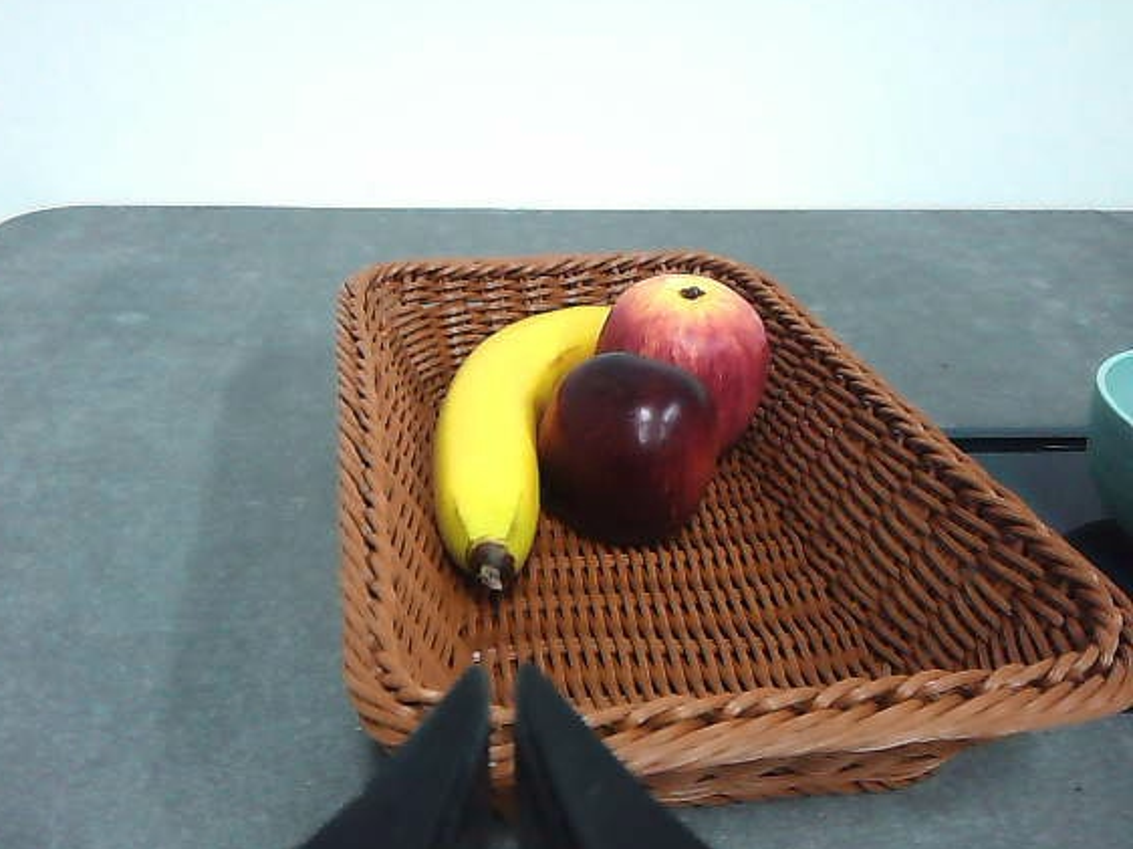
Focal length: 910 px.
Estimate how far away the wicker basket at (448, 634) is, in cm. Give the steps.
True size ≈ 19.0 cm
Edges: (342, 536), (1039, 520)
Size in the image = √((1039 - 342)² + (536 - 520)²) = 697 px
Distance from the camera = focal length · true size / size in the image = 910 · 19.0 / 697 = 24.8 cm
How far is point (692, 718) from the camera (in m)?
0.194
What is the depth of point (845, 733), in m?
0.194
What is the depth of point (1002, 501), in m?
0.262
